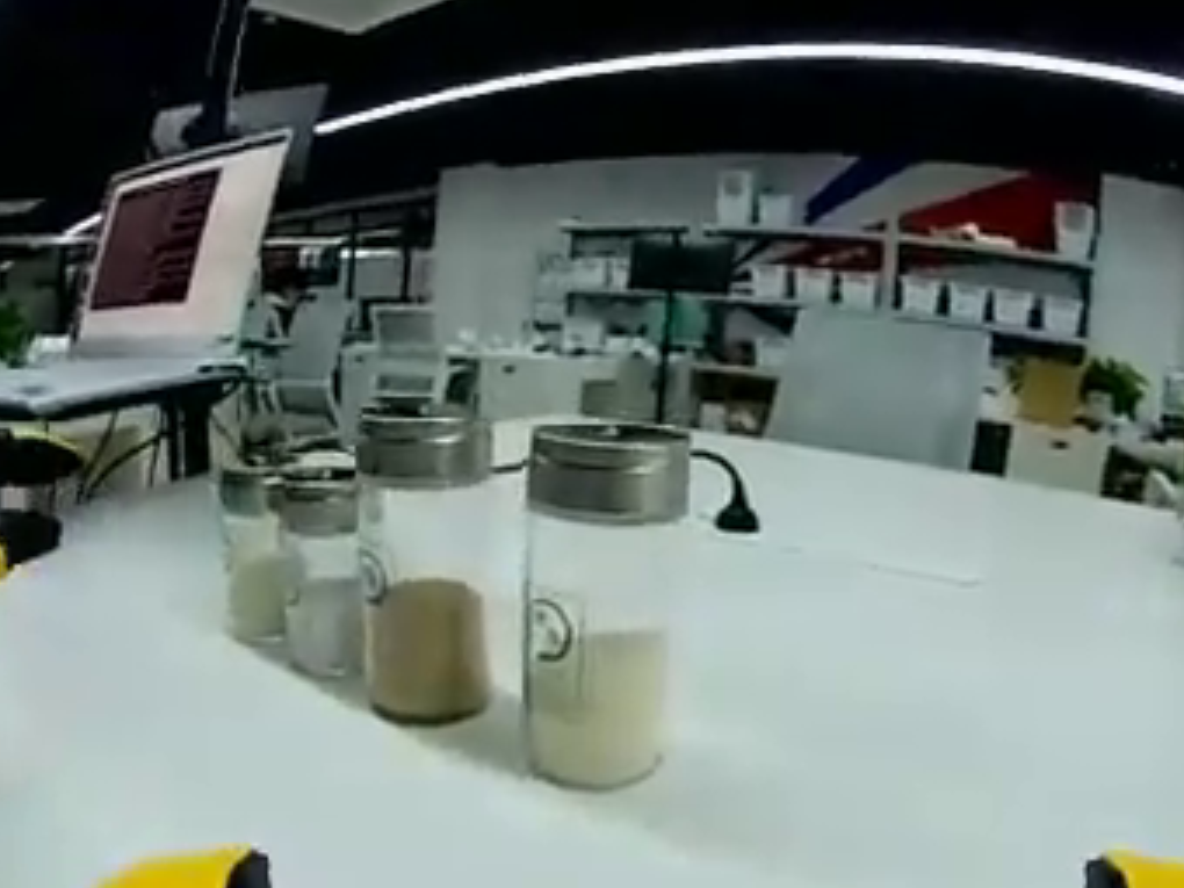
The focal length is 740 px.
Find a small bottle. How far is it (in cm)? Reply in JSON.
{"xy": [607, 485], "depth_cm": 23.2}
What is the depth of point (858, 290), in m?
4.923
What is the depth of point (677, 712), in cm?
31.5
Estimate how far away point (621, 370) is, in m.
4.074
